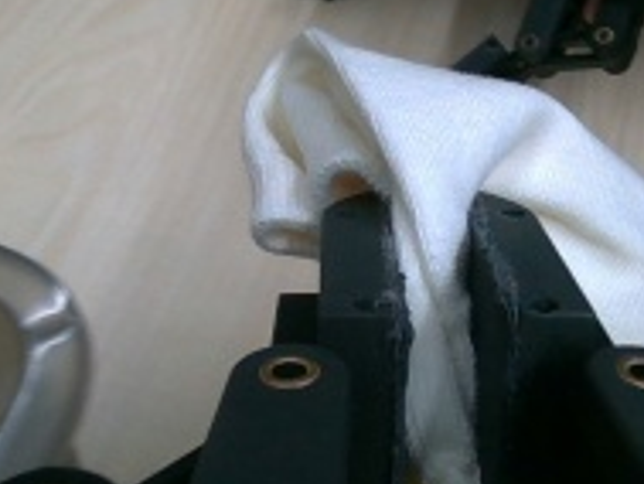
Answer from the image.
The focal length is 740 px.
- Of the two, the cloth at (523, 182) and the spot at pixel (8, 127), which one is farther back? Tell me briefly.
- It's the spot at pixel (8, 127).
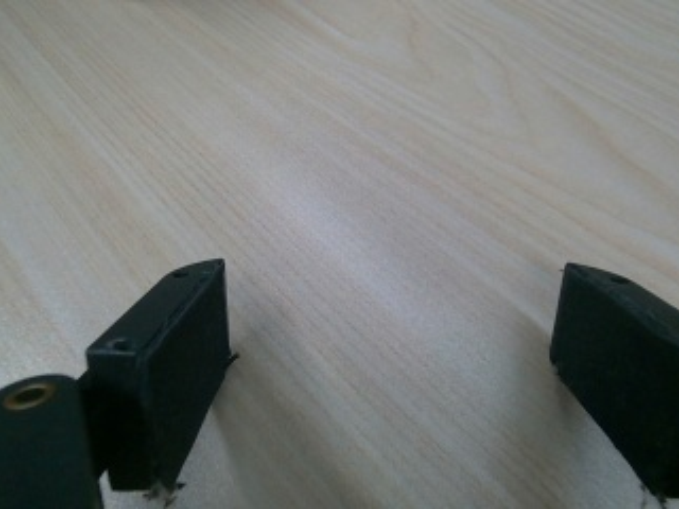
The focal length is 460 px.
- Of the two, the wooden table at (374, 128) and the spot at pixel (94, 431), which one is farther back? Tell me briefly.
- It's the wooden table at (374, 128).
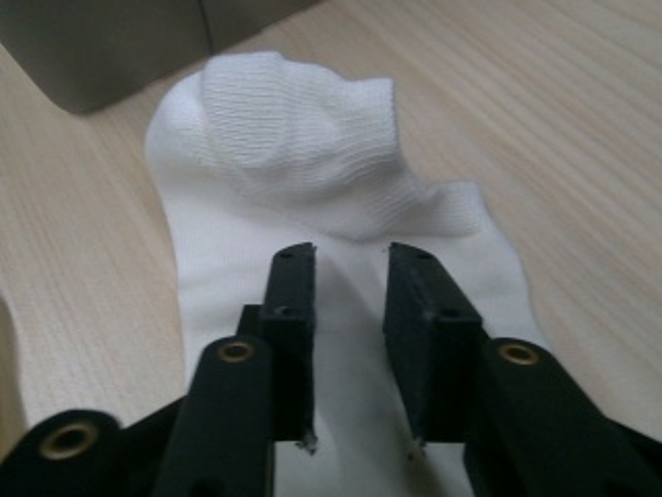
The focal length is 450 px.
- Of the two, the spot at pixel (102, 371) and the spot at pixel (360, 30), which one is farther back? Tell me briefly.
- It's the spot at pixel (360, 30).
